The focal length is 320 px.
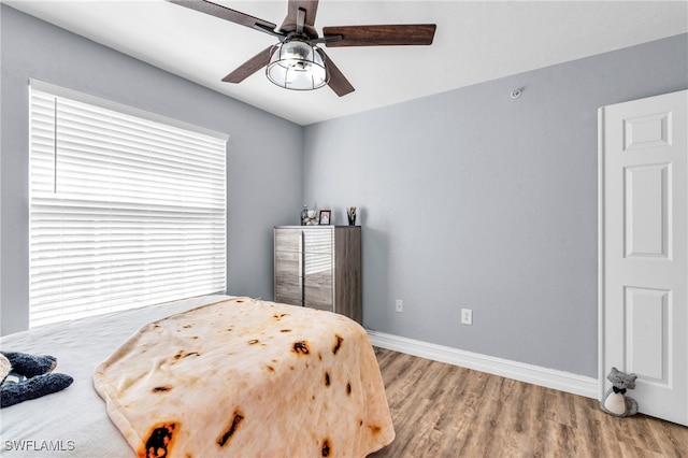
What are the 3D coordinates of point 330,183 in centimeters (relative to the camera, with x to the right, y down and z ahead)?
(-16, -53, 366)

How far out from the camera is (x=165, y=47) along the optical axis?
2.23m

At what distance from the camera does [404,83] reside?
2.75 metres

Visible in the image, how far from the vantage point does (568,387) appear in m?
2.36

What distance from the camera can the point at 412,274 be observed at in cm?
310

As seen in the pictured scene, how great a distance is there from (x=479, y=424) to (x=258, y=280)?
234 cm

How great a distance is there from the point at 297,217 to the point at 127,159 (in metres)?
1.84

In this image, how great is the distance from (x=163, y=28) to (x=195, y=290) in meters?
2.01

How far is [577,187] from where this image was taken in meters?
2.35

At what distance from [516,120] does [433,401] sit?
227cm

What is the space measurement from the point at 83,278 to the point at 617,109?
3.77m

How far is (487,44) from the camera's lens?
2166mm

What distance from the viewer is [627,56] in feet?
7.18

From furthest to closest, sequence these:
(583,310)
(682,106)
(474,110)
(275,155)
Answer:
(275,155) → (474,110) → (583,310) → (682,106)

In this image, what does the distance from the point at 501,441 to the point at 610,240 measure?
1.51 metres

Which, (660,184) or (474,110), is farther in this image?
(474,110)

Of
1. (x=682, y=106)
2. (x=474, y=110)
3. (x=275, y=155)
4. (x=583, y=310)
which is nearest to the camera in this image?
(x=682, y=106)

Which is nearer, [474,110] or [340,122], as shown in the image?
[474,110]

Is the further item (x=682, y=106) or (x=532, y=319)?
(x=532, y=319)

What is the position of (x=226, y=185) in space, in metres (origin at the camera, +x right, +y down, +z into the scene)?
(-1.14, -0.42, 3.06)

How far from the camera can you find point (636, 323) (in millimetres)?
2066

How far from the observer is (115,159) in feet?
7.50

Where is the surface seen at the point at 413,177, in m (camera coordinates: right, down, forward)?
(0.68, -0.50, 3.09)
